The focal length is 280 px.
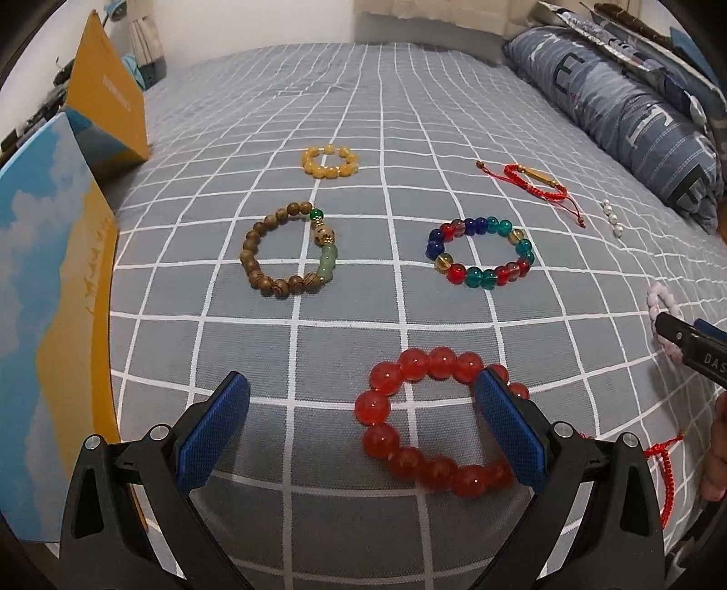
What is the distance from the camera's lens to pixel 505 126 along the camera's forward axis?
1.166 feet

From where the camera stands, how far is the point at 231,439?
0.312 feet

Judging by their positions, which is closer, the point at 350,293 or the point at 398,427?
the point at 398,427

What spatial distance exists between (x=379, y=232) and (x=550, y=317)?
11.3 centimetres

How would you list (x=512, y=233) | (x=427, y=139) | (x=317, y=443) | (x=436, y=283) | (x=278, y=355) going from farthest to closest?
(x=427, y=139)
(x=512, y=233)
(x=436, y=283)
(x=278, y=355)
(x=317, y=443)

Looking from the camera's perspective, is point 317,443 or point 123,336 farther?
point 123,336

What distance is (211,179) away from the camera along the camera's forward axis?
205 millimetres

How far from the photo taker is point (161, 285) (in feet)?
0.45

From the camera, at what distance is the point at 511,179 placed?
0.22 metres

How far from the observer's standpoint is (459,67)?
0.62 m

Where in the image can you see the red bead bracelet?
(386, 405)

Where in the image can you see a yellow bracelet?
[329, 161]

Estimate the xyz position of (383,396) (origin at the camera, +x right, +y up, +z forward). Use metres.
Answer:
(0.009, -0.039, 0.106)

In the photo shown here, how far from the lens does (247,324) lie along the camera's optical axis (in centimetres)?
12.6

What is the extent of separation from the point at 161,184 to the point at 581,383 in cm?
36.4

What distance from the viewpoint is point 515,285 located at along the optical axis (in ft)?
0.48

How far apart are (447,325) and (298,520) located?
0.354 feet

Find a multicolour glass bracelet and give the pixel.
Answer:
[480, 252]

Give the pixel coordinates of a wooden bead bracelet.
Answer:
(291, 250)

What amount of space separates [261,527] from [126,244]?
0.697ft

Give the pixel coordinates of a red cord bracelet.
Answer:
(537, 179)

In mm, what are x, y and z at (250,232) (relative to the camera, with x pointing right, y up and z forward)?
(-65, 39, 152)
